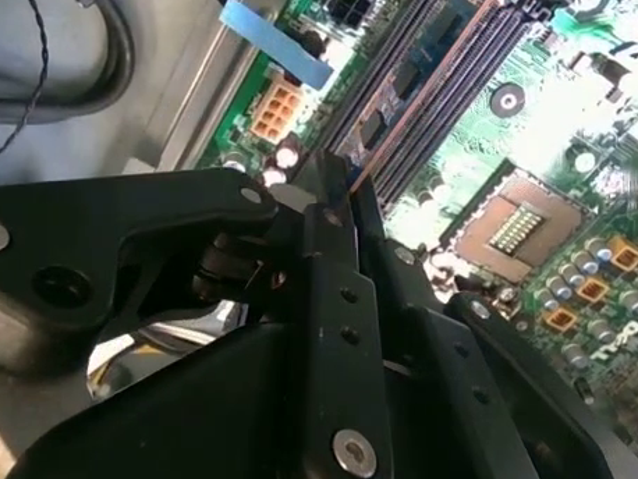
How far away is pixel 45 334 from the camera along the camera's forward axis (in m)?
0.064

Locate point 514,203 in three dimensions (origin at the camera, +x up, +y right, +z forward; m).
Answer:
(0.013, 0.073, 0.206)

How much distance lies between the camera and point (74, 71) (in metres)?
0.185

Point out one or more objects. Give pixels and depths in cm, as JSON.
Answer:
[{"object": "ram", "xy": [440, 31], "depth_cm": 16.4}]

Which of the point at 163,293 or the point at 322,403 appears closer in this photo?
the point at 322,403

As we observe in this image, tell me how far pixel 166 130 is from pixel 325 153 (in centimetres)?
7.4

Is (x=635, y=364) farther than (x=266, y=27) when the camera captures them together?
Yes

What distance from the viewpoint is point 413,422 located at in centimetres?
8.2

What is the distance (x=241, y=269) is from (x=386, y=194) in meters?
0.095

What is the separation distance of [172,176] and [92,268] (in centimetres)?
3.3

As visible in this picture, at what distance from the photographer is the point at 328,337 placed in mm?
80

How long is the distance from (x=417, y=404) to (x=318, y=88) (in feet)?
0.323

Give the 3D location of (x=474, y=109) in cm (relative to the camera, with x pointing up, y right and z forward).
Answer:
(4.4, 5.3, 18.6)

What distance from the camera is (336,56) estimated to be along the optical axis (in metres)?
0.167

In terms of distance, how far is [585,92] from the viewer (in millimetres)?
184

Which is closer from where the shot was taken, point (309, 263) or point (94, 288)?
point (94, 288)

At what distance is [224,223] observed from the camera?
10.2 cm

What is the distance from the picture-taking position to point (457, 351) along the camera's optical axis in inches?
3.69
